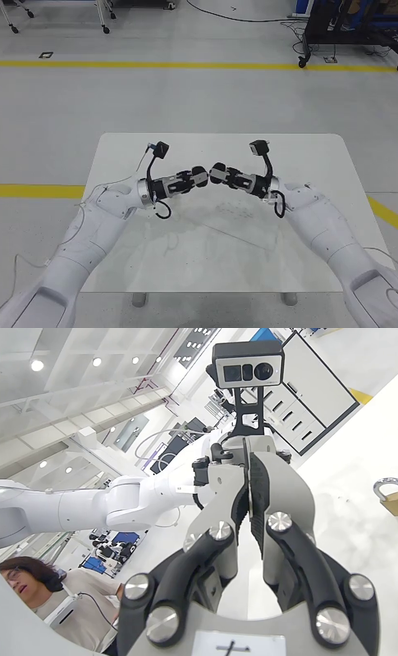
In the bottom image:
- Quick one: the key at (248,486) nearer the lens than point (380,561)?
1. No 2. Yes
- 2.
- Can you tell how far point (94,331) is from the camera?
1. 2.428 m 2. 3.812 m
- 2.
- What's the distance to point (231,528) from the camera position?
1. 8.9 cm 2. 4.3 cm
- 1.
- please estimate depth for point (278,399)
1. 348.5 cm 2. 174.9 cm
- 2.
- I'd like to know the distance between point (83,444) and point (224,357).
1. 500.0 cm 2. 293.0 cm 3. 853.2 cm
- 1.
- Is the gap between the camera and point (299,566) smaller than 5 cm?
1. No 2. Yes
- 1.
